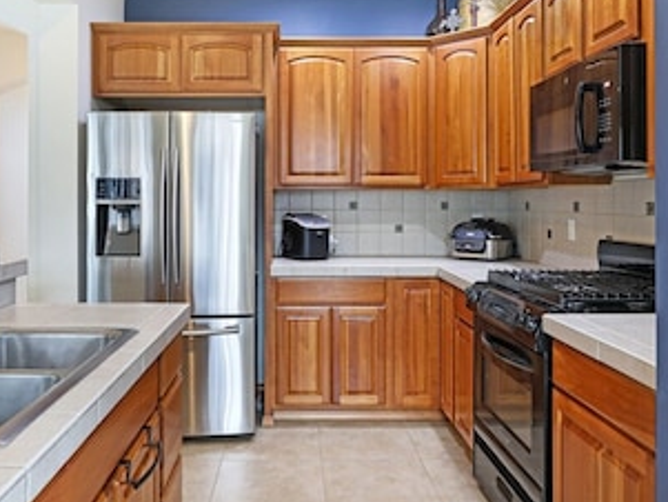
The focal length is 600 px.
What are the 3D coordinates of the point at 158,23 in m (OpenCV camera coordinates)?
(-1.05, -1.36, 3.40)

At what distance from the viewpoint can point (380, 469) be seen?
2945 millimetres

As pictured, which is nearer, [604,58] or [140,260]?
[604,58]

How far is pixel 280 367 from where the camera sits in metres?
3.42

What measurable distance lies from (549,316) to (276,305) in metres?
1.72

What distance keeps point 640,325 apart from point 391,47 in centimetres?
232

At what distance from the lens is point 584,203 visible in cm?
302

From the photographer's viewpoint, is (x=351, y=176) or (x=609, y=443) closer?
(x=609, y=443)

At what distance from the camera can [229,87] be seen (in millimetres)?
3274

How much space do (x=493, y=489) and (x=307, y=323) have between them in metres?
1.28

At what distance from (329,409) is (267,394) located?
1.18 feet

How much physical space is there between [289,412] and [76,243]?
1.50 m

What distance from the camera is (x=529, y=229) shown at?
144 inches

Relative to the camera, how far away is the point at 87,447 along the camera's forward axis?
3.60 feet

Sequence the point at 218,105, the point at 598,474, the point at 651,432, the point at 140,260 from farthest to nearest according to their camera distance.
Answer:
the point at 218,105
the point at 140,260
the point at 598,474
the point at 651,432

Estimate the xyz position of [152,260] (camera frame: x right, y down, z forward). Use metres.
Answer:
(-0.96, 0.04, 3.11)

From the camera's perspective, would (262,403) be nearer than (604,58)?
No

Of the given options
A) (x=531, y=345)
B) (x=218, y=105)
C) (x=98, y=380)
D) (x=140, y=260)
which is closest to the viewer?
(x=98, y=380)

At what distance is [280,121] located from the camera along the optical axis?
3.55 meters

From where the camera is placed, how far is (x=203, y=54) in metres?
3.27

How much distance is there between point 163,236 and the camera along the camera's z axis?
3.10 m

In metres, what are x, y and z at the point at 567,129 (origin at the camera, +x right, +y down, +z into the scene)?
(0.88, -0.47, 2.30)

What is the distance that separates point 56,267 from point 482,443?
2245mm
